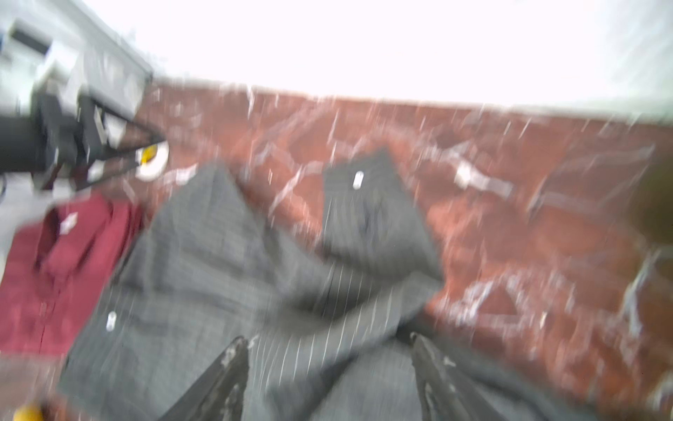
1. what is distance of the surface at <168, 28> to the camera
Roughly 17.1 inches from the viewpoint.
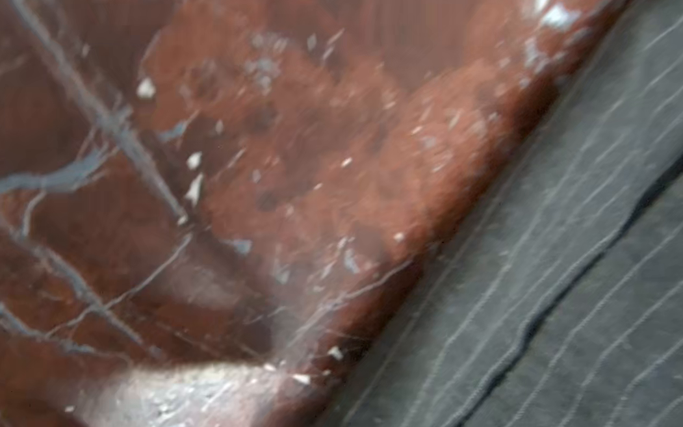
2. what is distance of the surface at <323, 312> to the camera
Roughly 4.5 inches from the viewpoint.
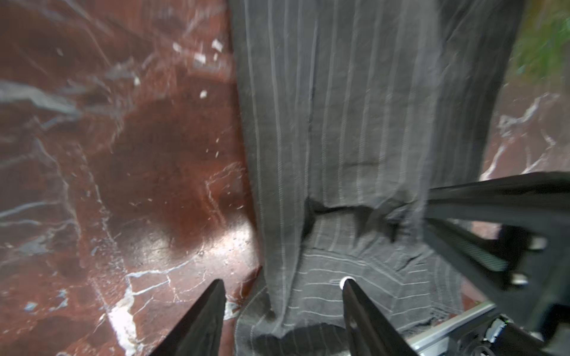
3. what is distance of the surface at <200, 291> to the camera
Roughly 5.2 inches from the viewpoint.
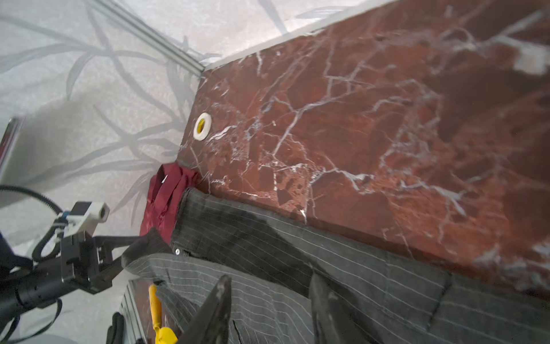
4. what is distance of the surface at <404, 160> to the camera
Roughly 7.9 inches from the viewpoint.
